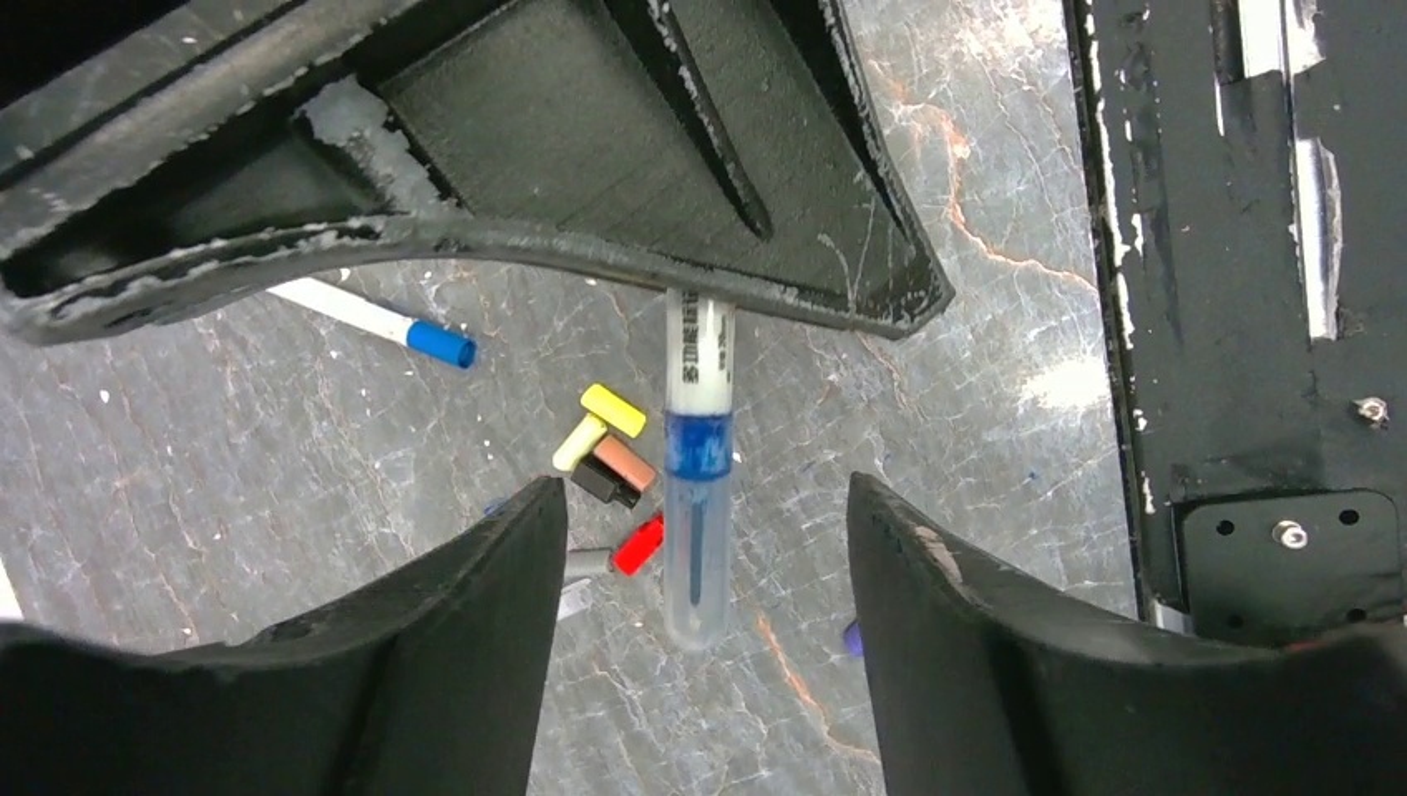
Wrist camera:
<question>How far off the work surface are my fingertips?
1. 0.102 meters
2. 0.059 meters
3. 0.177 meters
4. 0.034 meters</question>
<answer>3.</answer>
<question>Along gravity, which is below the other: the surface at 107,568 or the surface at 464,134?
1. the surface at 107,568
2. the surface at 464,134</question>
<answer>1.</answer>
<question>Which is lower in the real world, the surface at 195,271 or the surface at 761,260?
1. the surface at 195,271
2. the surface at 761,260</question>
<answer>2.</answer>
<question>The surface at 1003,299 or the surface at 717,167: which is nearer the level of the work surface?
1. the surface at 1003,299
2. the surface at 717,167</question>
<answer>1.</answer>
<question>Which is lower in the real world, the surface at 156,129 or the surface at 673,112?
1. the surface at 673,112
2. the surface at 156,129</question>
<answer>1.</answer>
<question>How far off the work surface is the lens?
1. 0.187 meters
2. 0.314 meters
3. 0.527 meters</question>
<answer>2.</answer>
